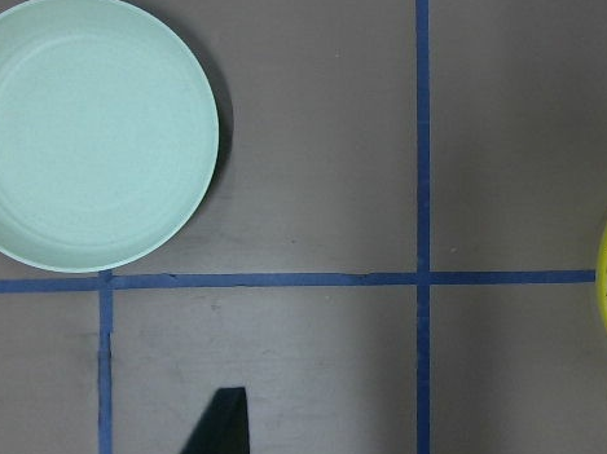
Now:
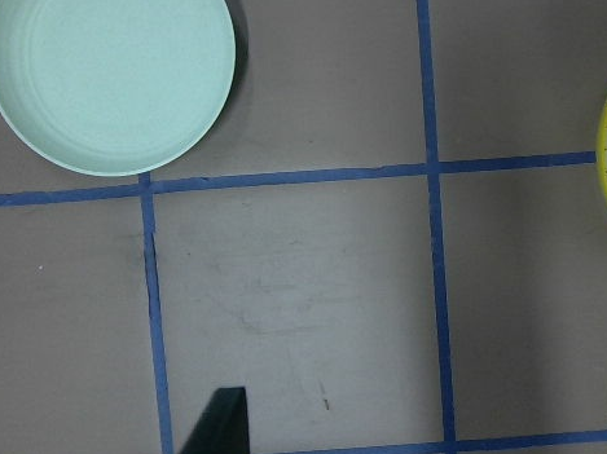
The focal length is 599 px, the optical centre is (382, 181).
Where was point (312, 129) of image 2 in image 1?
[296, 229]
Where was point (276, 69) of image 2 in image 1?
[261, 161]
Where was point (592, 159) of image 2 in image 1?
[591, 279]
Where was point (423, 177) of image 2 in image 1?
[412, 288]
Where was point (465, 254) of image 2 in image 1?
[452, 373]
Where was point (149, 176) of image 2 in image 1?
[111, 271]
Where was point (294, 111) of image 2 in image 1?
[277, 208]
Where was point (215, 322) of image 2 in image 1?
[172, 436]
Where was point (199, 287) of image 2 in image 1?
[158, 396]
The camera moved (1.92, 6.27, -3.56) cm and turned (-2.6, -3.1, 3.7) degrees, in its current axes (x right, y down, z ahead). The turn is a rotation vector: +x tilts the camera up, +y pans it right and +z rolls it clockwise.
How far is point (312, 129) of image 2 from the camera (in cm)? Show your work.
Same point in image 1: (296, 229)
Lens distortion: small
With the camera's turn undone = (296, 229) rotated by (2.6, 3.1, -3.7) degrees = (331, 206)
Parallax in y = 206 − 129 = 77 px
Pixels from centre = 206 − 181 = 25 px
Depth = (focal length × move down − pixels from centre × move ahead) / parallax = (599 × 6.27 − 25 × (-3.56)) / 77 = (3755.73 − (-89)) / 77 = 3844.73 / 77 = 49.9 cm
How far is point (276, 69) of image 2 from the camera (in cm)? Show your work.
Same point in image 1: (261, 161)
Lens distortion: small
With the camera's turn undone = (261, 161) rotated by (2.6, 3.1, -3.7) degrees = (292, 141)
Parallax in y = 141 − 69 = 72 px
Pixels from centre = 141 − 181 = -40 px
Depth = (focal length × move down − pixels from centre × move ahead) / parallax = (599 × 6.27 − (-40) × (-3.56)) / 72 = (3755.73 − 142.4) / 72 = 3613.33 / 72 = 50.2 cm
